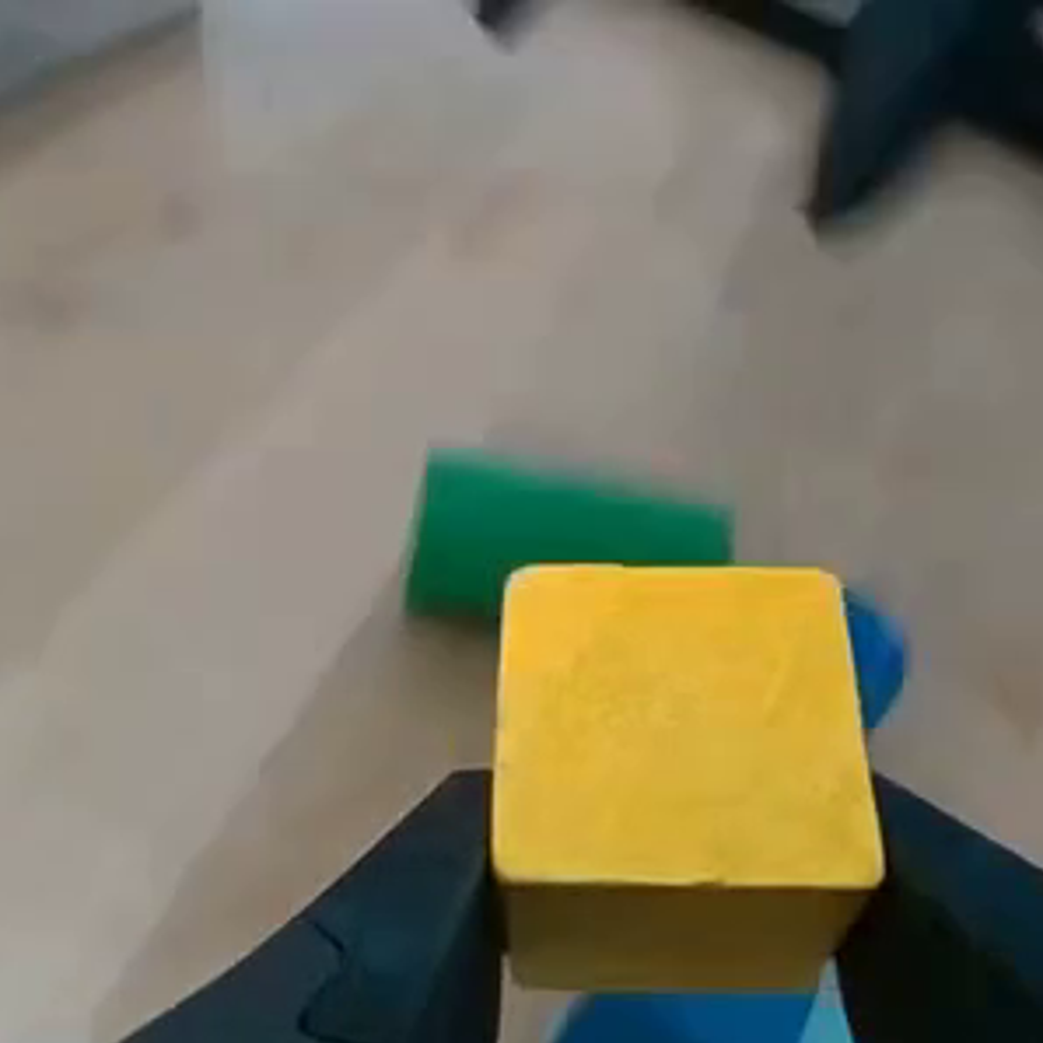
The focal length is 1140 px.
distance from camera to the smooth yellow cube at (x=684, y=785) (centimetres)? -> 8.7 centimetres
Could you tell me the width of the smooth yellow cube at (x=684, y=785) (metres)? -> 0.029 metres
